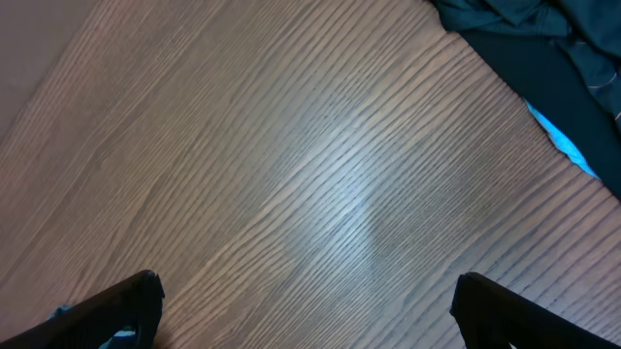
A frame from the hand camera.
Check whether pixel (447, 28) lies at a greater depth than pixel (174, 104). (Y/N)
N.
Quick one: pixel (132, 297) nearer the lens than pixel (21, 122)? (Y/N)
Y.
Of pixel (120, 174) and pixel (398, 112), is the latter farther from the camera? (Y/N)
N.
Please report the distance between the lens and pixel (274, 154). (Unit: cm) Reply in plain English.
Its depth is about 34.7 centimetres.
